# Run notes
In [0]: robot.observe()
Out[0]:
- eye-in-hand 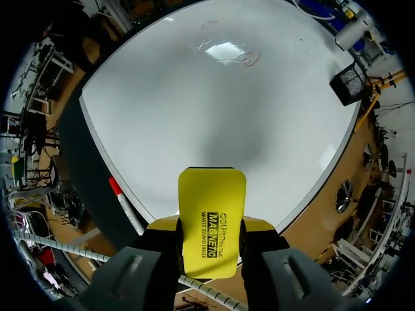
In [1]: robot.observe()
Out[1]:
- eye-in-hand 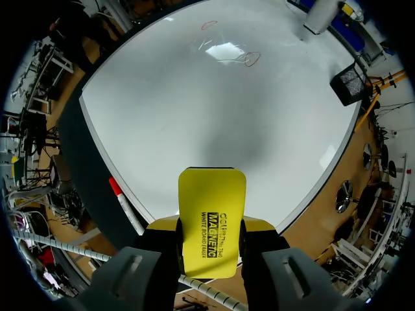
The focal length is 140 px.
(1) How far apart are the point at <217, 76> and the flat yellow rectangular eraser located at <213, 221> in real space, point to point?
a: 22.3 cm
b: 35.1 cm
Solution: a
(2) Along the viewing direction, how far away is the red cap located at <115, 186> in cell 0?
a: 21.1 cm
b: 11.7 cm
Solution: a
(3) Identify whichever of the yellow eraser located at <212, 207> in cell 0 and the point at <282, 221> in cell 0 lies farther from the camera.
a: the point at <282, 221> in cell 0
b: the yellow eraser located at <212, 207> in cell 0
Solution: a
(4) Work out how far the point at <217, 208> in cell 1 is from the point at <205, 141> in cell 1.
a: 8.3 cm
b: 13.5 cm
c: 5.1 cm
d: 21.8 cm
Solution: b
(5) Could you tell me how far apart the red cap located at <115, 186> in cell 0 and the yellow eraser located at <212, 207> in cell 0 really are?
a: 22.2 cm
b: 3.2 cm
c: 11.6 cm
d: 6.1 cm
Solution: a
